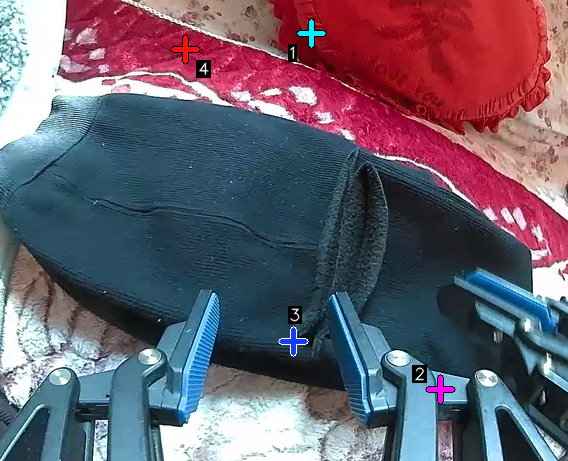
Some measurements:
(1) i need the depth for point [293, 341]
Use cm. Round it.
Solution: 14 cm
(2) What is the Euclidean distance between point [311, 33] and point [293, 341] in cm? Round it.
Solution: 34 cm
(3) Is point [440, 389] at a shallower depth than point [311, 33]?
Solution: yes
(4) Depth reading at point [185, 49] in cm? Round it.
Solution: 28 cm
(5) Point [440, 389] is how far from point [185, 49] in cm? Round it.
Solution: 35 cm
